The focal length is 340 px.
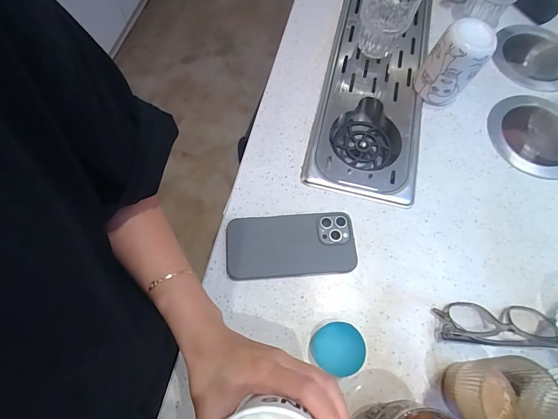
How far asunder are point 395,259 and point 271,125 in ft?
0.856

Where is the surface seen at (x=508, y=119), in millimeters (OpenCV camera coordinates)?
(372, -146, 545)

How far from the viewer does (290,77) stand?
0.542 m

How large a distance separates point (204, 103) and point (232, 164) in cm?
32.3

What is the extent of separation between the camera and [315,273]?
43.0cm

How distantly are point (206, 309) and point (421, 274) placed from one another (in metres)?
0.283

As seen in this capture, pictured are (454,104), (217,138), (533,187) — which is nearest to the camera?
(533,187)

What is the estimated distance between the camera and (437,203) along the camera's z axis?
0.474m

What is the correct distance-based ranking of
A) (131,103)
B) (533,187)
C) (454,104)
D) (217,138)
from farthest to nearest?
(217,138), (454,104), (533,187), (131,103)

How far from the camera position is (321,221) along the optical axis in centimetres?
44.6

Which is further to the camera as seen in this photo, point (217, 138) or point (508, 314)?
point (217, 138)

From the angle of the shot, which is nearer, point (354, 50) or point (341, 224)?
point (341, 224)

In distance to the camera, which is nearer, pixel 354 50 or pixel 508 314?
pixel 508 314

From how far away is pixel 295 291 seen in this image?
0.425m

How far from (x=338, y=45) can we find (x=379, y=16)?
0.255ft

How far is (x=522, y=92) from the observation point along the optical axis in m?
0.550

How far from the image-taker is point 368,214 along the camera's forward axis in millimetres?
465

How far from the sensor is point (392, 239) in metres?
0.455

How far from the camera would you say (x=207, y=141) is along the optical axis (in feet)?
4.680

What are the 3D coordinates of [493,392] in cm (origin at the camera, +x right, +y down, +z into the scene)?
(22.3, 19.0, 35.7)

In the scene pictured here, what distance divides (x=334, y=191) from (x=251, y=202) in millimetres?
117

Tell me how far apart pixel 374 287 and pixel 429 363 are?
0.339 ft

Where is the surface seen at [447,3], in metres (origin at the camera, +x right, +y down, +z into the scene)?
(0.312, -0.383, 0.619)
